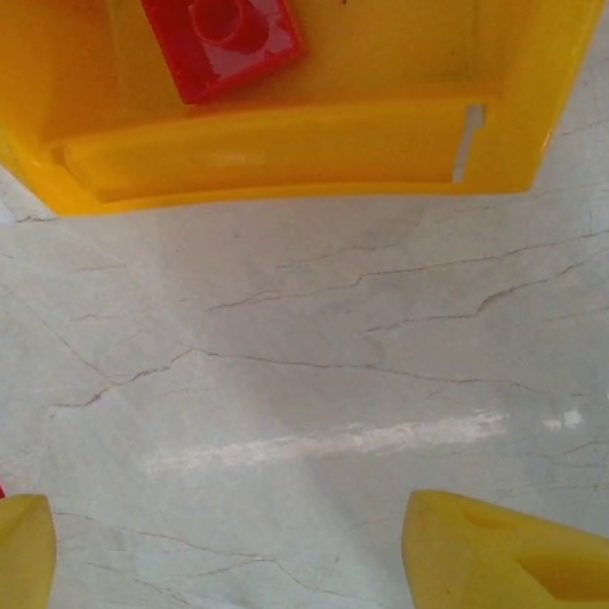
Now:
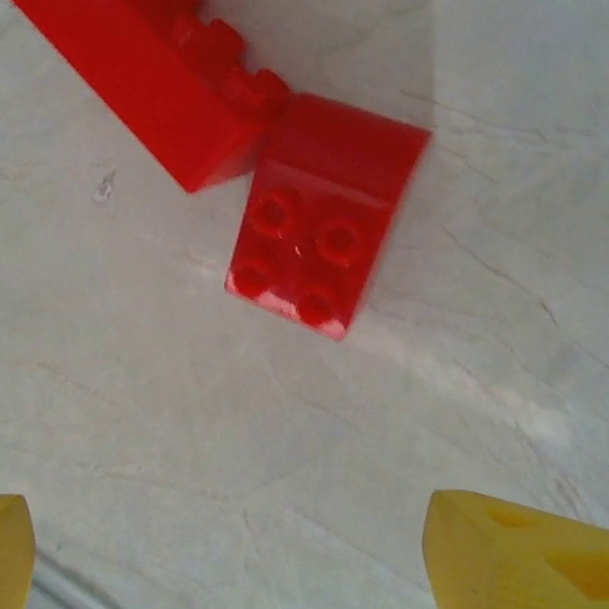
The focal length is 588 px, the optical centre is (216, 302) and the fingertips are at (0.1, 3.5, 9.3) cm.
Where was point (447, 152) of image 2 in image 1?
[4, 476]
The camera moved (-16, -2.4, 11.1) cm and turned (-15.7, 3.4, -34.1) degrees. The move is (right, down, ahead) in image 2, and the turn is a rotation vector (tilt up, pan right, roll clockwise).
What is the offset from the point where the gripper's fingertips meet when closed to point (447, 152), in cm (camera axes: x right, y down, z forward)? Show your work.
Same point in image 1: (4, 476)
Lens distortion: small
Without the rotation = (4, 476) rotated by (15.7, -3.4, 34.1) degrees = (-47, 162)
Parallax in x = -47 - 447 = -494 px
Pixels from centre = -47 - 216 = -263 px
Depth = (focal length * move right - pixels from centre * move ahead) / parallax = (588 * (-16) - (-263) * 11.1) / (-494) = (-9408 - (-2919.3)) / (-494) = -6488.7 / (-494) = 13.1 cm
Right of the camera = (x - centre x) * depth / focal length = (447 - 216) * 13.1 / 588 = 5.1 cm
Down from the camera = (y - centre y) * depth / focal length = (152 - 302) * 13.1 / 588 = -3.3 cm
From the fingertips = (right, down, depth) - fingertips = (5.1, -3.3, 13.1) - (0.1, 3.5, 9.3) = (5.0, -6.8, 3.8) cm
If I closed now, would that point be between the fingertips? no
